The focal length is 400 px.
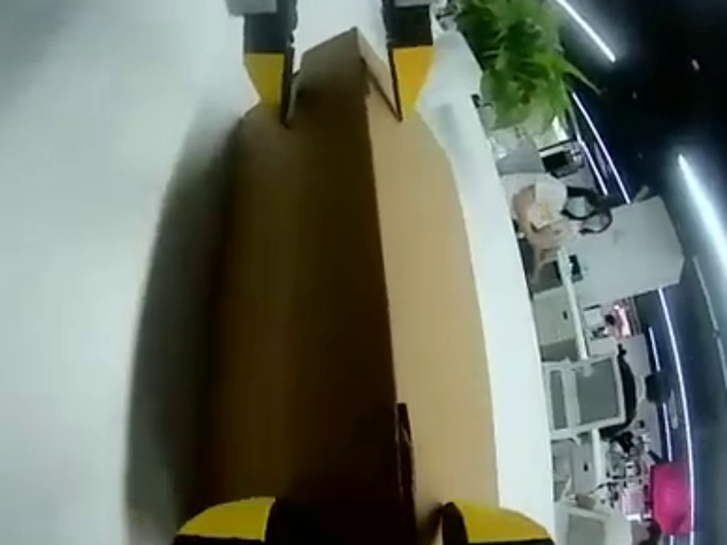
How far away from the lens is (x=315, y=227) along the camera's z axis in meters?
0.16

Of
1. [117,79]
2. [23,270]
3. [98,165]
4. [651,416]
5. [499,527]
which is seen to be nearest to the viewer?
[499,527]

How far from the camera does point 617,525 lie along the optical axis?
1.59 meters

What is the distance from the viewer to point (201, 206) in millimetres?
223

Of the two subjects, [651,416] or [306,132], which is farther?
[651,416]

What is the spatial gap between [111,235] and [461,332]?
177mm

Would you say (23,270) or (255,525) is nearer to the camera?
(255,525)

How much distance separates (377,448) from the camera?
0.11m

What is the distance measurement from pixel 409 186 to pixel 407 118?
0.07 meters

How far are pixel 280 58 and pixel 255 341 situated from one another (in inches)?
5.72

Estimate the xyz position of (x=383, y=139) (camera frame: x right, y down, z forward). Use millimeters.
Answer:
(9, -61, 173)

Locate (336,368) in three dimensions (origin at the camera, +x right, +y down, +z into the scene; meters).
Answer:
(-0.009, 0.031, 0.126)

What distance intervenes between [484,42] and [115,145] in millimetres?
639

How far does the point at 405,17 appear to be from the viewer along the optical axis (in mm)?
172

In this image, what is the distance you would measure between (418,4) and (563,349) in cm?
304.5

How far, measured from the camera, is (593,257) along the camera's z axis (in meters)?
4.06

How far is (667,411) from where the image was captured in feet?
11.07

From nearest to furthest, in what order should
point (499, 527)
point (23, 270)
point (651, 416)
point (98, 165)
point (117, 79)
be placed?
point (499, 527) → point (23, 270) → point (98, 165) → point (117, 79) → point (651, 416)

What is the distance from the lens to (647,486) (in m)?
2.25

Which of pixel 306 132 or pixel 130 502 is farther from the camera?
pixel 306 132

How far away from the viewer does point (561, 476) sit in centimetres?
212.3

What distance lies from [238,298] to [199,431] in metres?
0.07

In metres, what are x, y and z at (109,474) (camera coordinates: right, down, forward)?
(-0.109, 0.083, 0.126)
